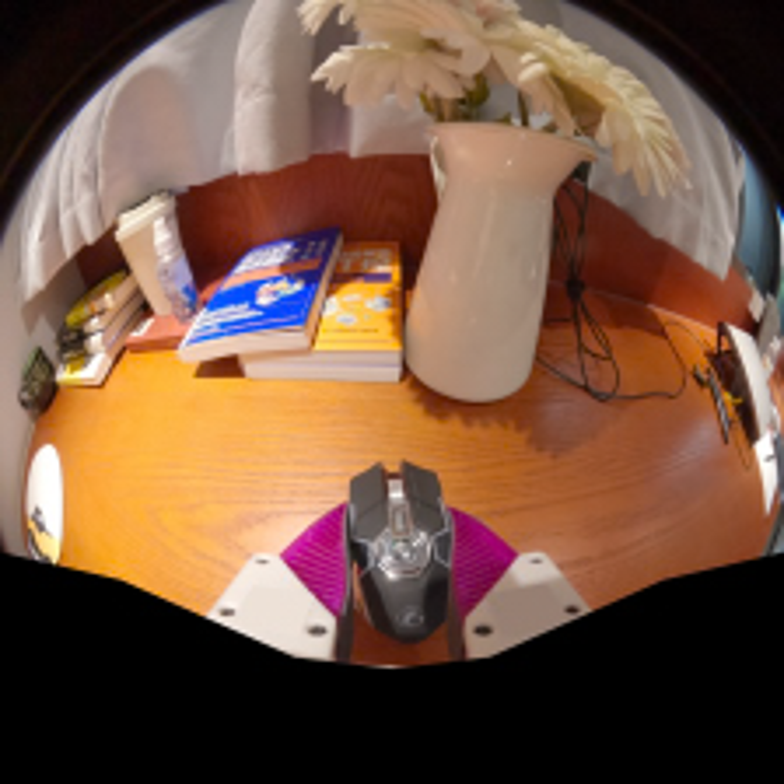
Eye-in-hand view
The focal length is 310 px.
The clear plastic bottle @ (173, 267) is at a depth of 248 mm.
